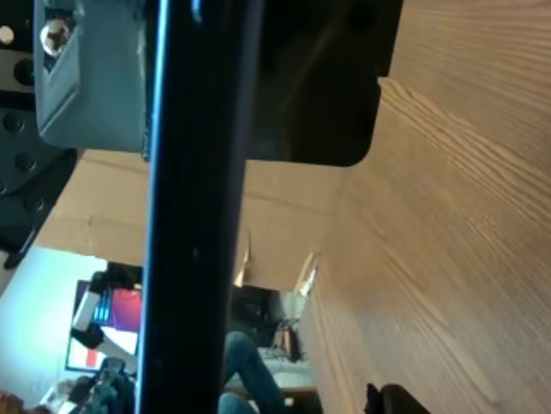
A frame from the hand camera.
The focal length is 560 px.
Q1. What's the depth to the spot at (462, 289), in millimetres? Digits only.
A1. 487

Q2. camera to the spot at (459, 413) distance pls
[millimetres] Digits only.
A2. 456

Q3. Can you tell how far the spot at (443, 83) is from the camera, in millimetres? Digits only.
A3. 591

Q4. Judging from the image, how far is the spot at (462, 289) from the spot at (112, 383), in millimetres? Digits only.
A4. 446

